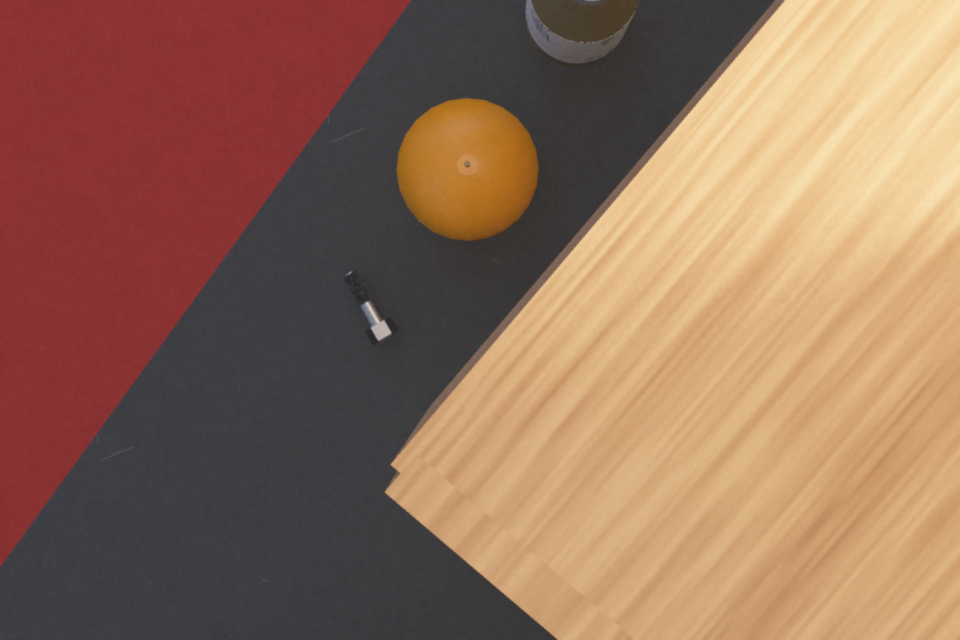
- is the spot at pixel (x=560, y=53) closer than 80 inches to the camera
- yes
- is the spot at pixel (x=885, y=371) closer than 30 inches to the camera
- yes
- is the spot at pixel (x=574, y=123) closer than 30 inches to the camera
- no
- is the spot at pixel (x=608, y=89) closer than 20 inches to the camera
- no
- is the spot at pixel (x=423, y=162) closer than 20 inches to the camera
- no
